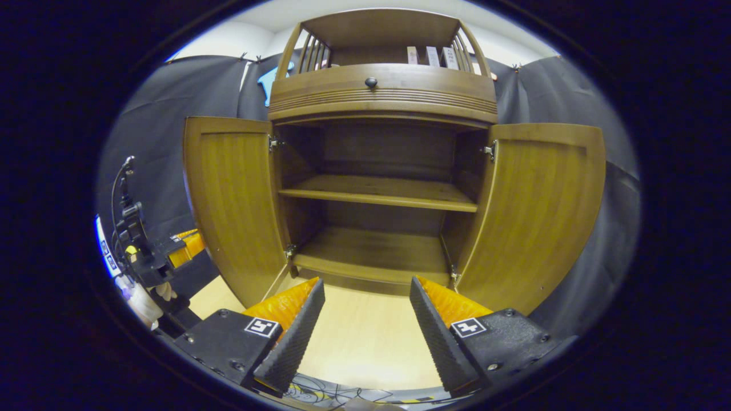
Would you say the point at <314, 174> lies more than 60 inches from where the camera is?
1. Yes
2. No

2. No

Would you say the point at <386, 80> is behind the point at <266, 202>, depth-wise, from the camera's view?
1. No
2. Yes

1. No

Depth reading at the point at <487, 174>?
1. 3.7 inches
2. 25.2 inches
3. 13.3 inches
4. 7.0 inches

3. 13.3 inches

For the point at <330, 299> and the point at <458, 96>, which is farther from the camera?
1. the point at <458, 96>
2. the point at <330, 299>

2. the point at <330, 299>

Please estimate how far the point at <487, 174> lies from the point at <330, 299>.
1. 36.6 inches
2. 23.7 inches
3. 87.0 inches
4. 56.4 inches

2. 23.7 inches

